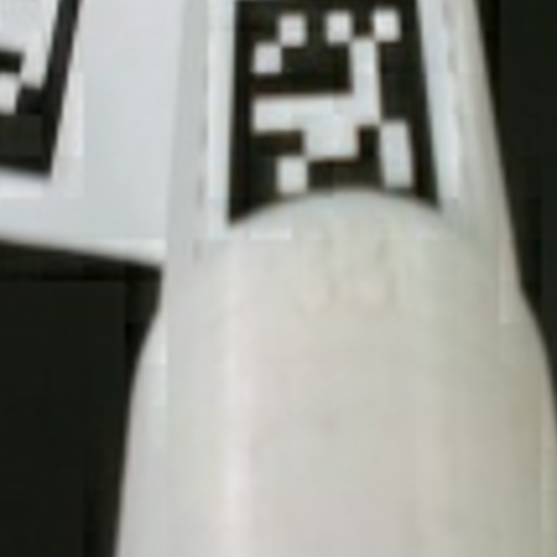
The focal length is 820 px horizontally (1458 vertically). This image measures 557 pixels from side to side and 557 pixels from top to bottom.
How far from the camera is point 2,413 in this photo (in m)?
0.184

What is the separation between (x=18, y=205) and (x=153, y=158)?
0.033 m

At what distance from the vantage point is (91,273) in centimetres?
19.6

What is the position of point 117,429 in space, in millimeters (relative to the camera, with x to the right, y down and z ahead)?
(-36, 19, 183)

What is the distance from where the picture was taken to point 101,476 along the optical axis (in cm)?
18.0

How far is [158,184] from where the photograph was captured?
0.204 m

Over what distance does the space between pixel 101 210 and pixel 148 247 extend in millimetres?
13

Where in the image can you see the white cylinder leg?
(346,387)

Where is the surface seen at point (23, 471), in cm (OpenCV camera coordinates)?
(-5.5, 2.3, 18.0)

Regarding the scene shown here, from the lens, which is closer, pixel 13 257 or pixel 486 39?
pixel 13 257

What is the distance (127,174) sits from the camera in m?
0.204

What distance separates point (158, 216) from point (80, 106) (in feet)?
0.092

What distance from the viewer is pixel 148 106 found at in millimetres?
211

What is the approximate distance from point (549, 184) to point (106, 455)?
116mm

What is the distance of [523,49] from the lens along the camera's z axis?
223 millimetres

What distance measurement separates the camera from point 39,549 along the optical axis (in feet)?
0.572
